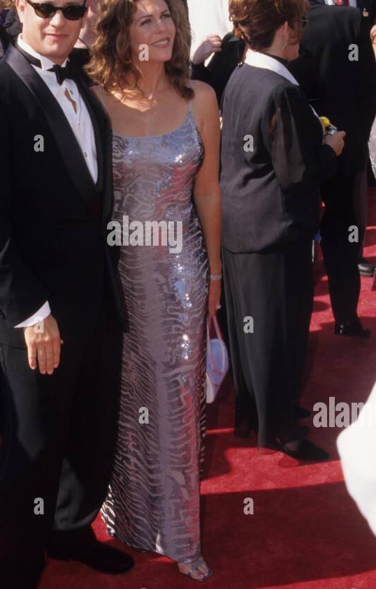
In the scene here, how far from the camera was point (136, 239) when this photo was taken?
2806 mm

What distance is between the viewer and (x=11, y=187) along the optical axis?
7.81 feet

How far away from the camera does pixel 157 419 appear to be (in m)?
3.00

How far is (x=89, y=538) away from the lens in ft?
10.1

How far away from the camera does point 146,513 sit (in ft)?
10.2

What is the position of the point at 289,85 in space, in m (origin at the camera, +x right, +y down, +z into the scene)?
(0.36, -0.74, 3.26)

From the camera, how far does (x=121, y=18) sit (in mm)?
2765

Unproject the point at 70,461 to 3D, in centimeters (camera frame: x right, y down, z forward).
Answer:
(-37, 53, 295)

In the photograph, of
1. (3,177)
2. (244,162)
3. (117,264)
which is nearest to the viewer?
(3,177)

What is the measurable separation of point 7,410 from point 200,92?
1136 millimetres

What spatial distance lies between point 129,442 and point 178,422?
0.67ft

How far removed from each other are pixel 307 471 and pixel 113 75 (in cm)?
172

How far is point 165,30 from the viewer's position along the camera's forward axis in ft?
9.10

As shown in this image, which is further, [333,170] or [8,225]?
[333,170]

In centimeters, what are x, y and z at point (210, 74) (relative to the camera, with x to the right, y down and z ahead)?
(11, -108, 450)

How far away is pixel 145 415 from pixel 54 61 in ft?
3.87

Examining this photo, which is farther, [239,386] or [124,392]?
[239,386]

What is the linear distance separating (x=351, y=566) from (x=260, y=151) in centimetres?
146

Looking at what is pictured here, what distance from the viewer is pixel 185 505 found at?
3.03 metres

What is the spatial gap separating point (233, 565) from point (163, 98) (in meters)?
1.53

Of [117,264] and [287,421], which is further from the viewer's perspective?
[287,421]

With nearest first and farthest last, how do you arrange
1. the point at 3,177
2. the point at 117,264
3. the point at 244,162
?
1. the point at 3,177
2. the point at 117,264
3. the point at 244,162

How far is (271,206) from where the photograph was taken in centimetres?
342
